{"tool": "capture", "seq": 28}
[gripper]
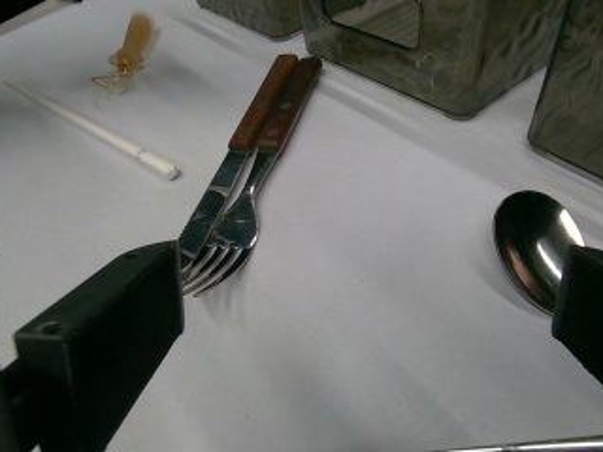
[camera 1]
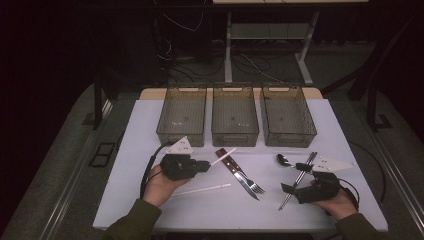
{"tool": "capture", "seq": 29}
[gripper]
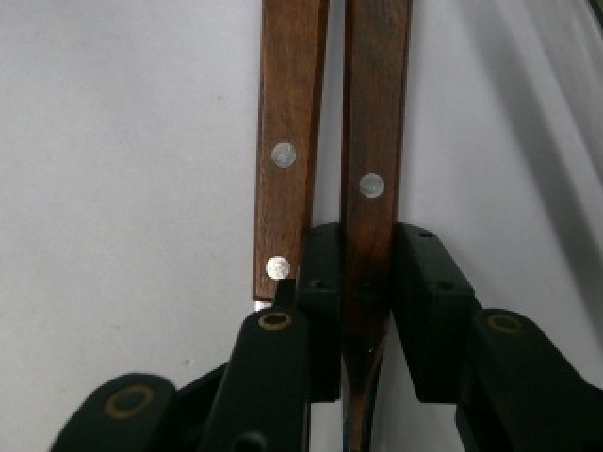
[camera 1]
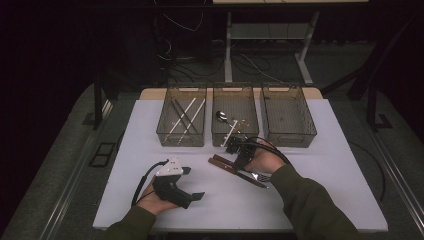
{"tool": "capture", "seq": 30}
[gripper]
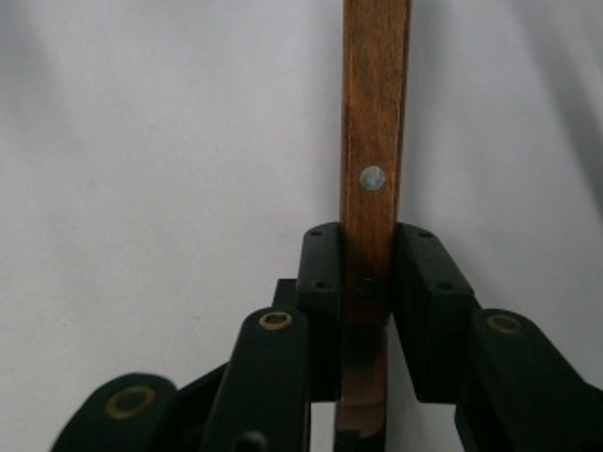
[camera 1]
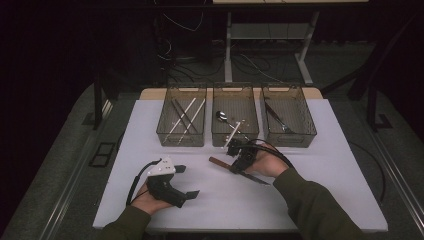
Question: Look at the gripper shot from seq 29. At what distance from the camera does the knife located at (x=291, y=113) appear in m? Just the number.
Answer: 0.094

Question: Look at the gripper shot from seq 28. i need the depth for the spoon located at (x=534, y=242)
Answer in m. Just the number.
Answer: 0.147

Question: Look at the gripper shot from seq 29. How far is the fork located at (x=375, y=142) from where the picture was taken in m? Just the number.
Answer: 0.081

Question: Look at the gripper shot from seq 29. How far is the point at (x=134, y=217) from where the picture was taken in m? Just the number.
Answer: 0.110

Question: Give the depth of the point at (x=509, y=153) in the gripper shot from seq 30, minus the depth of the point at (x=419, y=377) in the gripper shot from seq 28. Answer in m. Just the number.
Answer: -0.026

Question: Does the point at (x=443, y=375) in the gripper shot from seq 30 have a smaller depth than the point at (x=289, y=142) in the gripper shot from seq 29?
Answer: yes

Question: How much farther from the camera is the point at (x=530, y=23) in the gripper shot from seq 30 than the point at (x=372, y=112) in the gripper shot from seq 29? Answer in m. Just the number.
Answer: 0.031

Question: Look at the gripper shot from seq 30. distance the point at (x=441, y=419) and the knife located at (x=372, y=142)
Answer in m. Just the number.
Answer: 0.077

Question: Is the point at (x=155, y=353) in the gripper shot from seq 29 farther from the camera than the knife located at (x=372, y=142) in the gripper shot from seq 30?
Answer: yes

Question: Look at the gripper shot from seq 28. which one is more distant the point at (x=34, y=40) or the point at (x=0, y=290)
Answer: point at (x=34, y=40)

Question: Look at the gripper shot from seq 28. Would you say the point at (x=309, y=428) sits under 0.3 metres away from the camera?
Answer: yes

